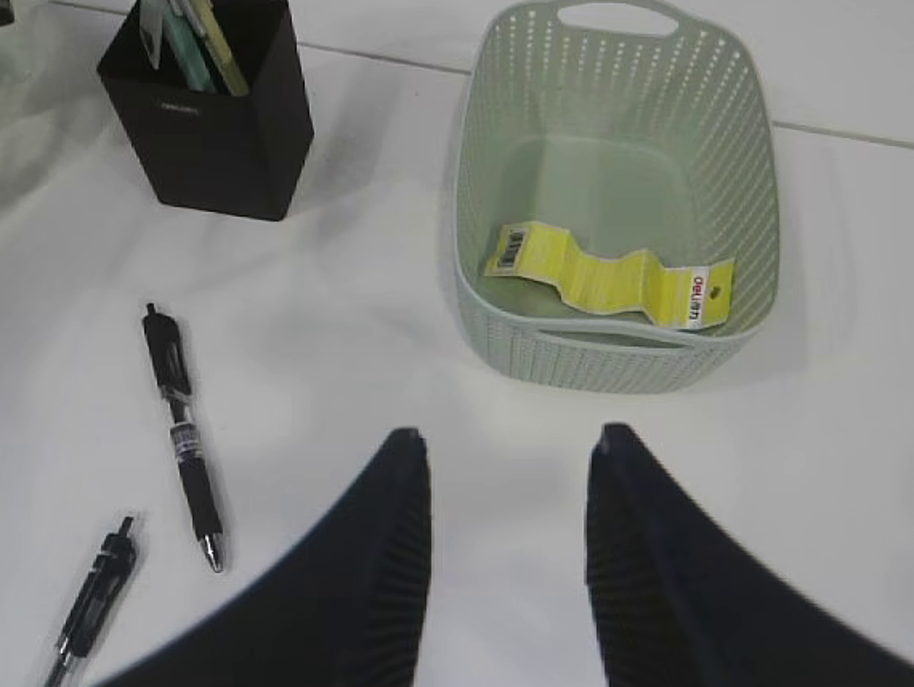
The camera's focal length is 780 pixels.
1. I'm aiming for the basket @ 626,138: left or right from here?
Right
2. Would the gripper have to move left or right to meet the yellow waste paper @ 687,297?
Right
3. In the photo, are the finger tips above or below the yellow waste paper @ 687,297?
Below
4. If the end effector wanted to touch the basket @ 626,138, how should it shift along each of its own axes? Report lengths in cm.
8.5 centimeters right, 5.2 centimeters down, 39.7 centimeters forward
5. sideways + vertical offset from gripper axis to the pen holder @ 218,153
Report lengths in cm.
14.4 centimeters left, 3.6 centimeters down
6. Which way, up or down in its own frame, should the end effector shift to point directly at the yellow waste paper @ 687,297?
Down
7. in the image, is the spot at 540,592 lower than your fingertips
Yes
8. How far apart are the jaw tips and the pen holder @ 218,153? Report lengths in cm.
34.2 centimeters
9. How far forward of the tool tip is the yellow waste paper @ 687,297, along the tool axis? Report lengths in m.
0.291 meters
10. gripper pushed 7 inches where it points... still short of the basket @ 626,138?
Yes
